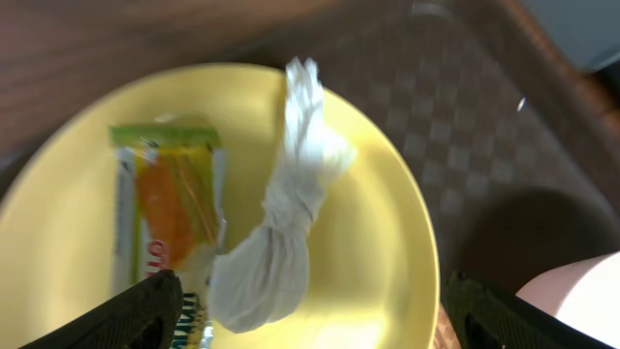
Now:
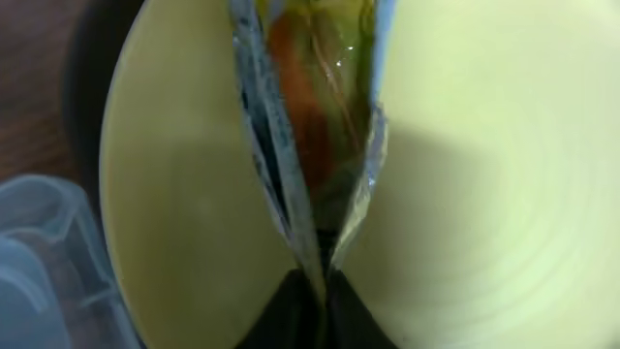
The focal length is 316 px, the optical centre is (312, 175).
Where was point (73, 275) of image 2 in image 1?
out of view
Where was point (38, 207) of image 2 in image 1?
out of view
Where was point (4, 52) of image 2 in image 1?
out of view
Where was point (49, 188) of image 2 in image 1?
out of view
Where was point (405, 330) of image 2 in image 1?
out of view
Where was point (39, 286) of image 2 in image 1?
out of view
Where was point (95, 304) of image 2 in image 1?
out of view
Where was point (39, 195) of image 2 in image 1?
out of view
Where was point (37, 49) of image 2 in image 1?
out of view
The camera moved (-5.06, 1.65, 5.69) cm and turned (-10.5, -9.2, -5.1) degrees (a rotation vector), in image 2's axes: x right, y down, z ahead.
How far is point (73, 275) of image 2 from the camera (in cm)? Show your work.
Match in image 1: out of view, so can't triangulate
Estimated depth ~ 10.9 cm
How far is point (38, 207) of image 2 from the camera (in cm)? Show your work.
Match in image 1: out of view, so can't triangulate
Estimated depth ~ 11.0 cm
